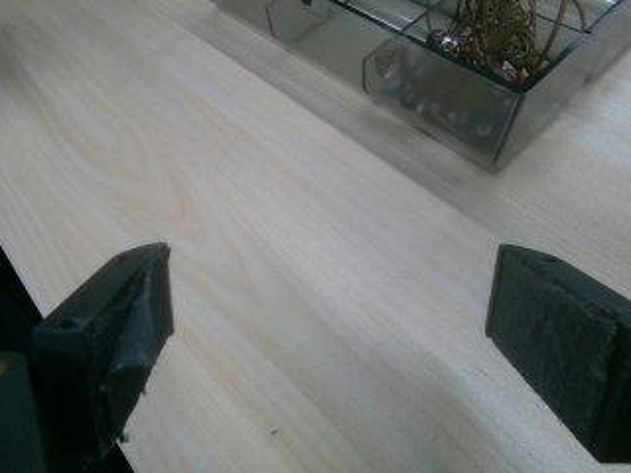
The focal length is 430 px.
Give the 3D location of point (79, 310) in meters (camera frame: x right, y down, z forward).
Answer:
(-0.037, 0.012, 0.065)

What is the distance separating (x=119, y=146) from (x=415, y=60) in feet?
0.443

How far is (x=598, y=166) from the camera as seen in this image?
0.533 ft

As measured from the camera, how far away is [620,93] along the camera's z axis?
179mm

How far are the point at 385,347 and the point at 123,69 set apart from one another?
7.73 inches

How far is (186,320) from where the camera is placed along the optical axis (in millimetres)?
148

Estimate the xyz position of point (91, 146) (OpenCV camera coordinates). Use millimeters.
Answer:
(-106, -43, 196)

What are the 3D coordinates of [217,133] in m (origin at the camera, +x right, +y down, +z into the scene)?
(-0.044, -0.047, 0.191)

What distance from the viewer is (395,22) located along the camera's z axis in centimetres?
21.5

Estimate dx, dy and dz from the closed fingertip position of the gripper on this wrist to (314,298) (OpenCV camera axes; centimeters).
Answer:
(-0.2, 1.5, 3.5)

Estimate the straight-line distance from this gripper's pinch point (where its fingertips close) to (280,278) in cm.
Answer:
4.3

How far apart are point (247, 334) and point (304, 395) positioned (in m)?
0.028

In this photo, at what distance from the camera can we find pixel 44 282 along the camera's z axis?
16.2cm

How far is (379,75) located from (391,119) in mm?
23

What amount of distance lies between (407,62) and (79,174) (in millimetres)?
148

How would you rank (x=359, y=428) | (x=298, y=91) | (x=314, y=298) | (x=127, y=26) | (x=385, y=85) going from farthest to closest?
(x=127, y=26)
(x=298, y=91)
(x=385, y=85)
(x=314, y=298)
(x=359, y=428)

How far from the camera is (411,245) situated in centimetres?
15.4

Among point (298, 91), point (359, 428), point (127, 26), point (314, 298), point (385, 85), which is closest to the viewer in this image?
point (359, 428)

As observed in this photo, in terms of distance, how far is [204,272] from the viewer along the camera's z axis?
0.514ft

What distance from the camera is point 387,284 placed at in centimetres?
14.7

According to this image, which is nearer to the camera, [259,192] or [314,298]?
[314,298]

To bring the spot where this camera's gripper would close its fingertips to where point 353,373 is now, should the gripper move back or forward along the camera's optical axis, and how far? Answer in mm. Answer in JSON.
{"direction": "forward", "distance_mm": 21}

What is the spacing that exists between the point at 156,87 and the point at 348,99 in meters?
0.098

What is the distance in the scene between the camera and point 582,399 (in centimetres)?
7.3

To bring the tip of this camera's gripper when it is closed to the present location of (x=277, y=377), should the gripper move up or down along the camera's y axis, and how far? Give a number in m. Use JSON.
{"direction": "down", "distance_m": 0.038}

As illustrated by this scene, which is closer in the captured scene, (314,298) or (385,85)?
(314,298)

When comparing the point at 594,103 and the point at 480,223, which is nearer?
the point at 480,223
